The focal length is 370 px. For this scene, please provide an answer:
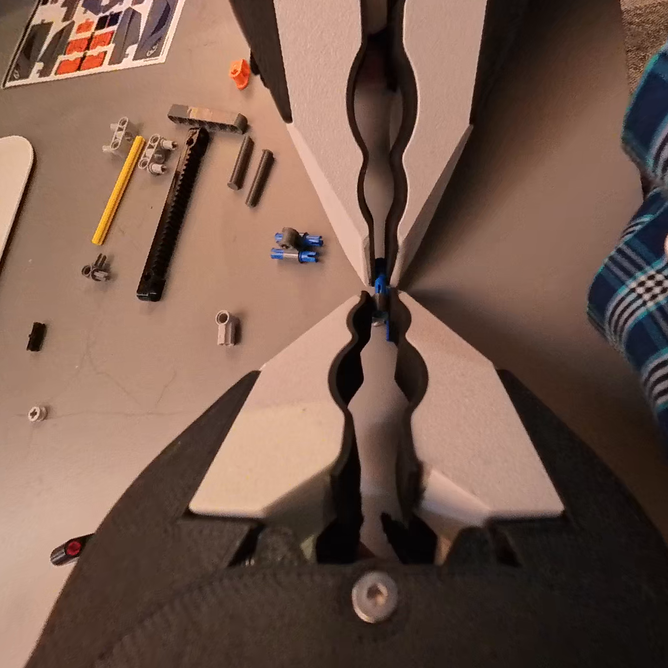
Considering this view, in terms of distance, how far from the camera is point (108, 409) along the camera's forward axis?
20.0cm

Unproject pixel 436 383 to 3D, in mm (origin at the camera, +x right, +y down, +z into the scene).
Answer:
(26, 12, 88)

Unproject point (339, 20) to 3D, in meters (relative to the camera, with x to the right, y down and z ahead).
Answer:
(0.003, -0.090, 0.110)

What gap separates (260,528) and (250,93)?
9.33 inches

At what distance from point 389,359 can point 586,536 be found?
0.101 metres

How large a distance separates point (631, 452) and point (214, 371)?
6.67 inches

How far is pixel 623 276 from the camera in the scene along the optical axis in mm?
87

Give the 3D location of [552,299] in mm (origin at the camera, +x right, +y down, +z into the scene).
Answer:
(85, -13, 133)

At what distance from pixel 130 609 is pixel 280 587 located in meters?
0.021

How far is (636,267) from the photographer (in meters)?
0.084

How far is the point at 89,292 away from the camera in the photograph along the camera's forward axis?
0.228 m

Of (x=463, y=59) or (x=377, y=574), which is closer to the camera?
(x=377, y=574)

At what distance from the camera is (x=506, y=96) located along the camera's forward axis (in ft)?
0.534

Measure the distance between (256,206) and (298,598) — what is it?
0.604 ft

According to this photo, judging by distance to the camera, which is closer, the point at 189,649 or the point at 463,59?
the point at 189,649

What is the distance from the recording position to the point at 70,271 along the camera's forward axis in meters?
0.239

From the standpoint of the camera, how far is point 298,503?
0.218ft

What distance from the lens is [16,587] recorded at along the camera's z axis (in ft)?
0.628

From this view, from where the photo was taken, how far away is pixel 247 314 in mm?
185
